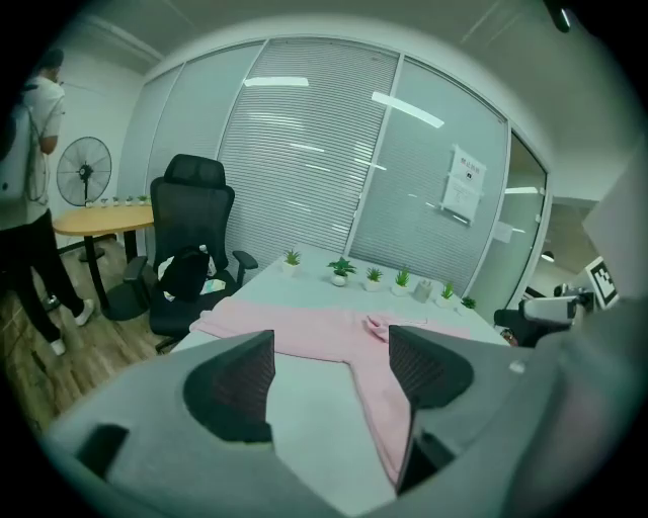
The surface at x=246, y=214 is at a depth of 0.97 metres.
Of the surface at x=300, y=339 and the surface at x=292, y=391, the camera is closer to the surface at x=292, y=391.
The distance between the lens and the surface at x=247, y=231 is 1.00 metres.
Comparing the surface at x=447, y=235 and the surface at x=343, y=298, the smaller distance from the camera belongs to the surface at x=343, y=298.
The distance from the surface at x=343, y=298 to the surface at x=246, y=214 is 0.91 metres.
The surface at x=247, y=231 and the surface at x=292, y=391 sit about 1.05 metres from each other.
